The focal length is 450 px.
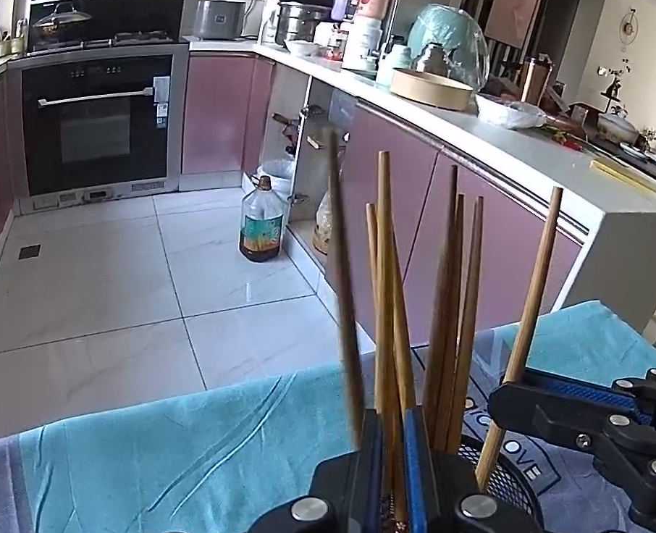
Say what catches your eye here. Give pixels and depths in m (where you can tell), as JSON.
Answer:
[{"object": "dark chopstick", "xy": [346, 304]}, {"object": "oil bottle", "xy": [261, 224], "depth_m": 1.700}]

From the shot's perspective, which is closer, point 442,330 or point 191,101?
point 442,330

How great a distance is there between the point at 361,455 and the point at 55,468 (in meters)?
0.24

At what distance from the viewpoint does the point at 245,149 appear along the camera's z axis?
224.0 cm

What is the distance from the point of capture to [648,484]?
82 millimetres

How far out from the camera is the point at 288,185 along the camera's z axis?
1766 millimetres

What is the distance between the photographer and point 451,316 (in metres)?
0.18

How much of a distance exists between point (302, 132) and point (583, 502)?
1550mm

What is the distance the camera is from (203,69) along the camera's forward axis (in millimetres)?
1907

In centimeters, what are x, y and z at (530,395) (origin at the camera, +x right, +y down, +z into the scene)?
(6.8, 4.4, 13.6)

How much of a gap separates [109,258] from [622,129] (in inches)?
96.56

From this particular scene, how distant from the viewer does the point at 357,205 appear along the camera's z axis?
1.28 m

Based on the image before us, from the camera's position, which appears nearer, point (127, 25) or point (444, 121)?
point (444, 121)

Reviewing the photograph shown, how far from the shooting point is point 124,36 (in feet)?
5.93

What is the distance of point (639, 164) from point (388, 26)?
47.47 inches

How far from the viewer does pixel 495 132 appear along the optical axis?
0.89 metres

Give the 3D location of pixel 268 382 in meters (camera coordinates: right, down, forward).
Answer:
(-0.045, 0.084, 0.318)
